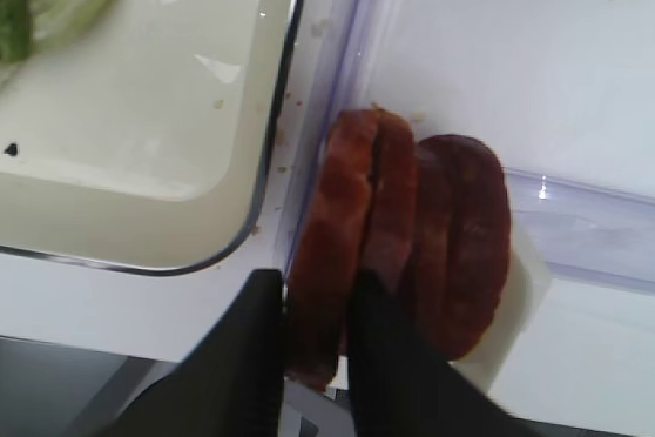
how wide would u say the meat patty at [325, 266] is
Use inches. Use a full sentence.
The physical width of the meat patty at [325, 266] comes out to 0.5 in.

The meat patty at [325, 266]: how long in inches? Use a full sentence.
Measured along its longest side, the meat patty at [325, 266] is about 2.2 in.

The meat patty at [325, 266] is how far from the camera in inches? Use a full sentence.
The z-distance from the camera to the meat patty at [325, 266] is 4.2 in.

